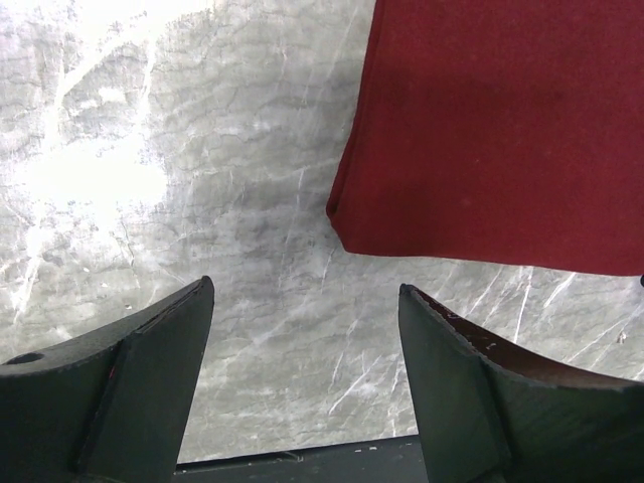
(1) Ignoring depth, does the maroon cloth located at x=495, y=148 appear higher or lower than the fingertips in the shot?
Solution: higher
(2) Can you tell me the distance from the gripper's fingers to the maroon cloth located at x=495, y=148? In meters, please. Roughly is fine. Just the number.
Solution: 0.12
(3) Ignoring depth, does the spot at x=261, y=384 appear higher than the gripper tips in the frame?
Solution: no
